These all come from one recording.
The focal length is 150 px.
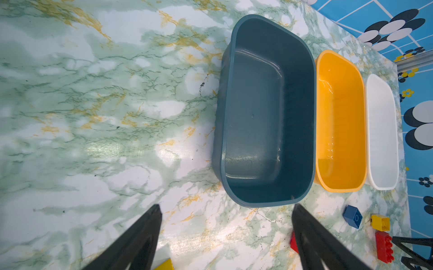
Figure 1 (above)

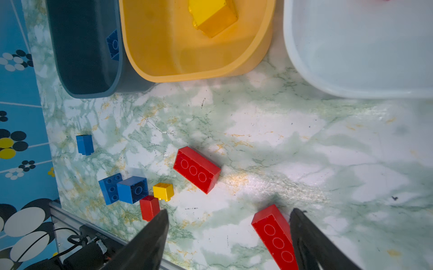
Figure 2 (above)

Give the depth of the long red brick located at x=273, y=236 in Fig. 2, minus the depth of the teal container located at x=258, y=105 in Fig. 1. -4.0 inches
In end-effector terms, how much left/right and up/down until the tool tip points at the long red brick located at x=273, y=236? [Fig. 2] right by 2.2 inches; down by 3.7 inches
